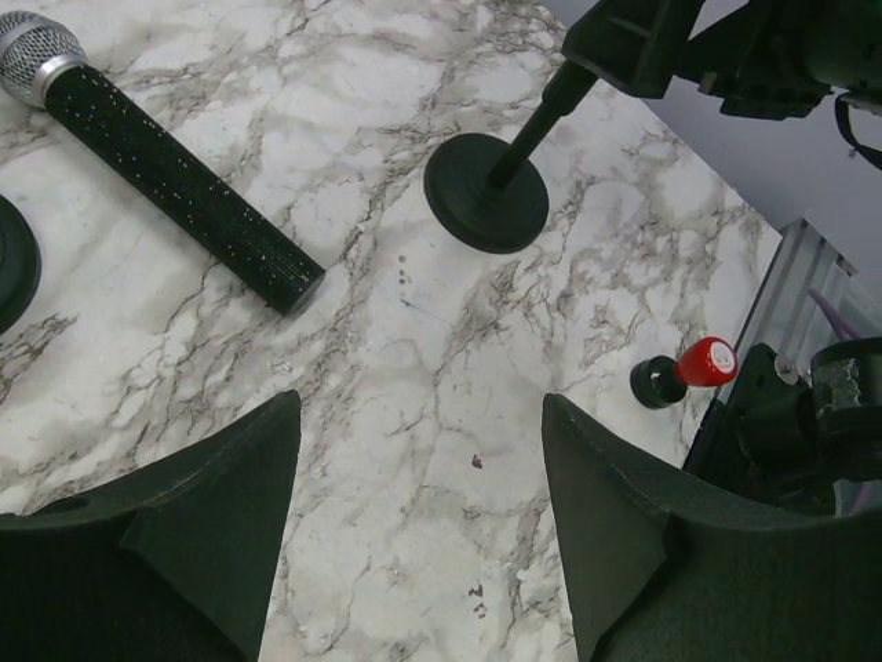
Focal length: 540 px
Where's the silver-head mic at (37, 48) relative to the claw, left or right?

Left, I think.

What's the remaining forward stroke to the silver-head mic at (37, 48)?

9.3 in forward.

